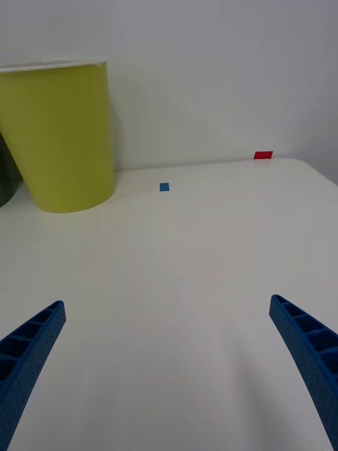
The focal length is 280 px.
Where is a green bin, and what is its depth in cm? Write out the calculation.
Pixel: (60, 137)
Endpoints: (51, 66), (62, 213)
Apparent size = sqrt((62 - 51)^2 + (213 - 66)^2) = 147 px
Real size: about 23.5 cm
Depth = focal length * real size / apparent size = 280 * 23.5 / 147 = 44.8 cm
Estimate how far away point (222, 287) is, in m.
0.329
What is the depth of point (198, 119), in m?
0.604
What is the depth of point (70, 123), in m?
0.412
